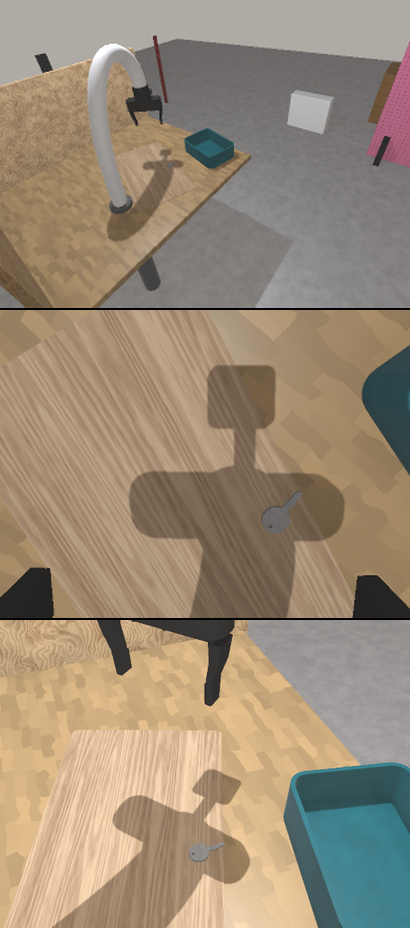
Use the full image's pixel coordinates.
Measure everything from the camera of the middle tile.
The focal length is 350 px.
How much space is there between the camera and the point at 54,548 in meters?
0.34

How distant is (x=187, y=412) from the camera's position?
30.9cm

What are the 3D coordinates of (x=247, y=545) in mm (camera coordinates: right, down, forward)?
(40, 78, 341)

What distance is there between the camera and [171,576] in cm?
34.8

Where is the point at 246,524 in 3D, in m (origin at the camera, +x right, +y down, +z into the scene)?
(0.038, 0.057, 0.335)

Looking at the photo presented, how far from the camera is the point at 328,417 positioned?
31.3 cm

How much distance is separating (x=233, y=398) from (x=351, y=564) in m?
0.20

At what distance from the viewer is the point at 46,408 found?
307 millimetres

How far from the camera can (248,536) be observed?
338mm

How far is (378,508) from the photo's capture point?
0.33 meters

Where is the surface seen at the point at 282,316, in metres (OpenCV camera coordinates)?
(0.065, -0.125, 0.292)

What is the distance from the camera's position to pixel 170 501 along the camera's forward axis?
1.080 ft

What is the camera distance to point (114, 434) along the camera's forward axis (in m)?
0.31
